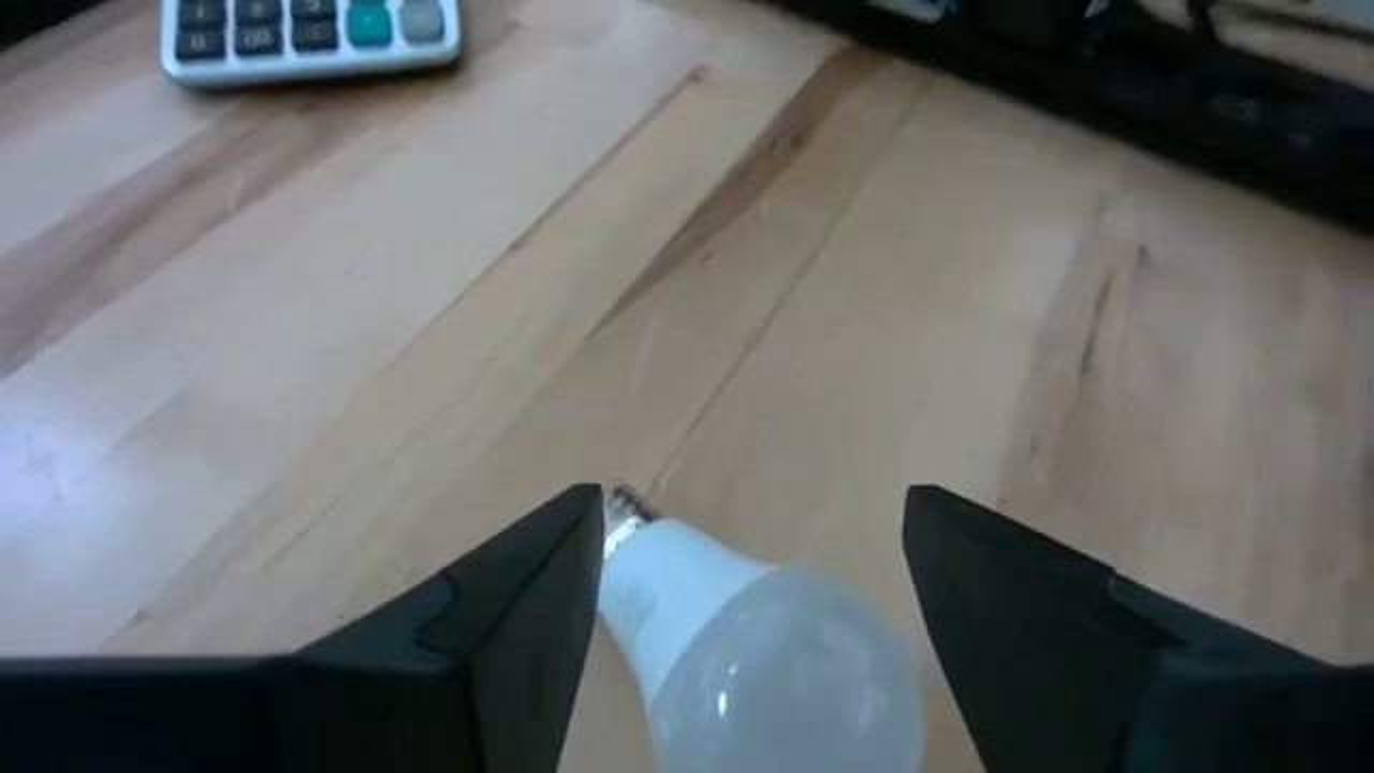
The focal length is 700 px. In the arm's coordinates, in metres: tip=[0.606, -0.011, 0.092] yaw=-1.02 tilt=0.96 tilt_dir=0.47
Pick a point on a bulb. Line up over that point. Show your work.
Bulb: at (769, 662)
Going straight down, the gripper lands at: (725, 594)
Offset right in the image: about 0.009 m
Offset up in the image: about -0.012 m
Image right, in the arm's axes = (cos(yaw), sin(yaw)) = (cos(-1.02), sin(-1.02)) = (0.523, -0.852)
Image up, in the arm's axes = (-sin(yaw), cos(yaw)) = (0.852, 0.523)
Move = offset right * image right + offset up * image up = 0.009 * (0.523, -0.852) + (-0.012) * (0.852, 0.523) = (-0.006, -0.014) m
New position = tip + move = (0.606, -0.011) + (-0.006, -0.014) = (0.600, -0.025) m
Distance to move = sqrt((-0.006)^2 + (-0.014)^2) = 0.015 m
Already lined up (within 0.02 m)? 0.015 < 0.02, so yes
